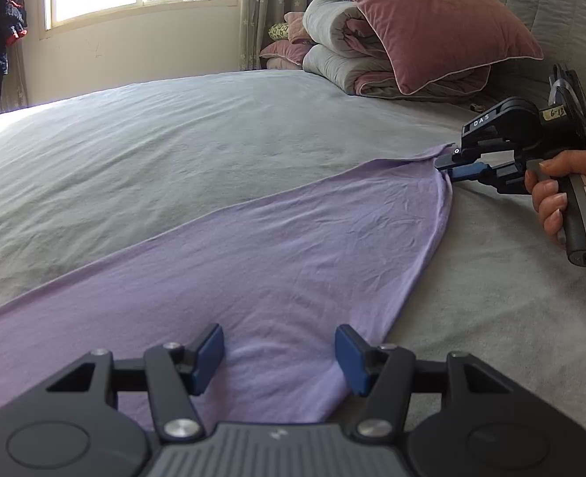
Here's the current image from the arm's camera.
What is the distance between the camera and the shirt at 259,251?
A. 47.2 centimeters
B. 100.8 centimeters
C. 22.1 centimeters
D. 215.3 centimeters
C.
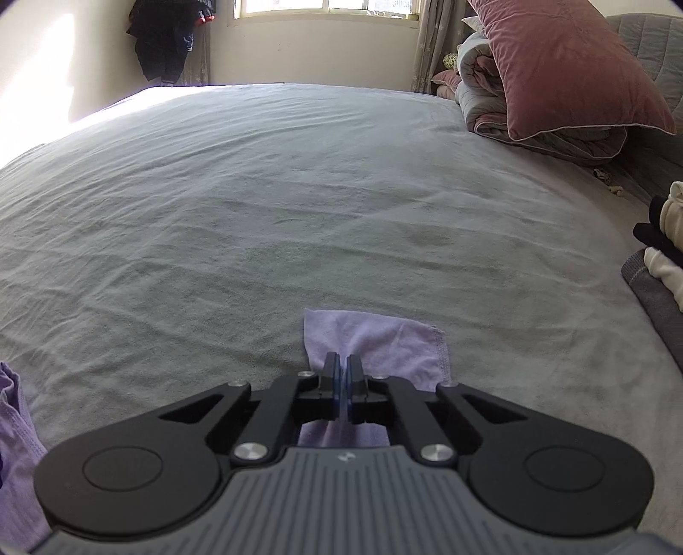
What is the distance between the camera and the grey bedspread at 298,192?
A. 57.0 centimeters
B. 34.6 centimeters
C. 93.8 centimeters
B.
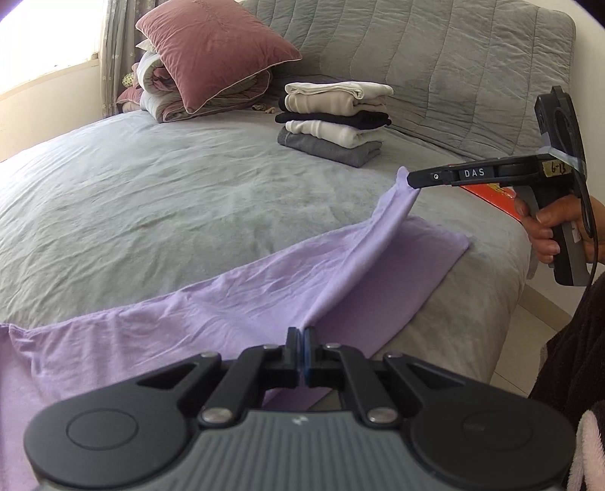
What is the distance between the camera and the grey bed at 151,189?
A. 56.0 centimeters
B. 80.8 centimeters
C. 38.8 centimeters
C.
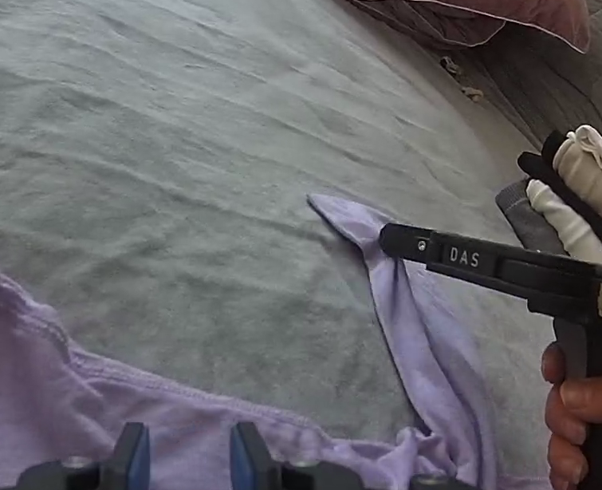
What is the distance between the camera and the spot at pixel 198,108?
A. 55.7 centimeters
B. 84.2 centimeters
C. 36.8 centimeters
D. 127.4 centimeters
C.
